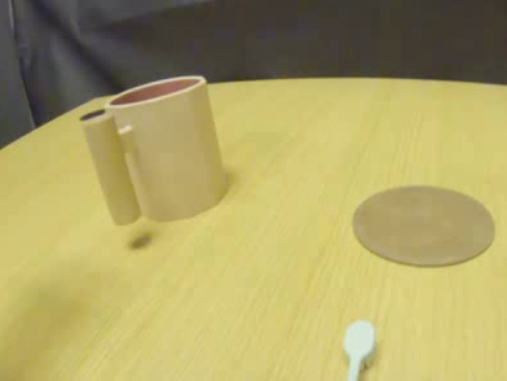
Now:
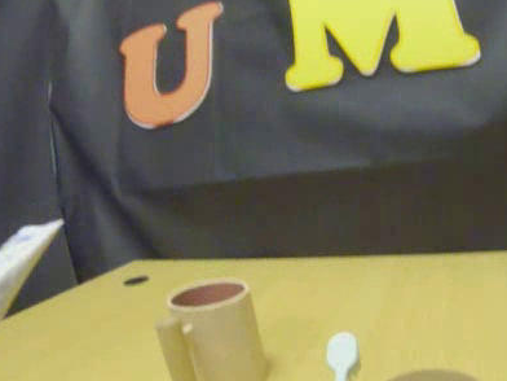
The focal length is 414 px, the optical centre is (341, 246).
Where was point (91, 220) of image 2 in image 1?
[49, 65]
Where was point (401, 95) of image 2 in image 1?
out of view
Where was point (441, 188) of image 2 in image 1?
[436, 16]
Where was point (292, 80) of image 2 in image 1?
out of view
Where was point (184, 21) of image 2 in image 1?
out of view
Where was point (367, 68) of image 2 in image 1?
out of view
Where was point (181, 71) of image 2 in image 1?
out of view
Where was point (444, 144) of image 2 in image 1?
out of view
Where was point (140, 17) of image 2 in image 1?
out of view
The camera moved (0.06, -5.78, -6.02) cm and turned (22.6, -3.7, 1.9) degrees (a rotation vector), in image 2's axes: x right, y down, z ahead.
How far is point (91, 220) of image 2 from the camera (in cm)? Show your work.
In image 1: (49, 65)
Lens distortion: too large to triangulate
Estimated depth ~ 101.0 cm
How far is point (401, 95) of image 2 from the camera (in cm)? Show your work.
In image 1: out of view, so can't triangulate
Estimated depth ~ 67.8 cm
